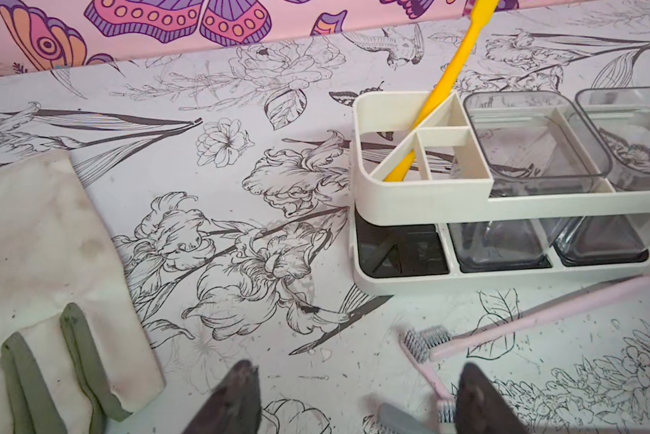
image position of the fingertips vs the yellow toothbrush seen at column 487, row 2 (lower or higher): lower
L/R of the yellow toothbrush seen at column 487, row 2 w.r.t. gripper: right
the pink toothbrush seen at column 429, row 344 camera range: 26.6 centimeters
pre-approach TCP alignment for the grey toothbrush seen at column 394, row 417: 2.2 centimeters right and 14.7 centimeters down
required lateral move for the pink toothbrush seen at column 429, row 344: right
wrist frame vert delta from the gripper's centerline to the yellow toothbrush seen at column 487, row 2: 6.1 centimeters up
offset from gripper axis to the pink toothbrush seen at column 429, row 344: 4.8 centimeters right and 13.6 centimeters down
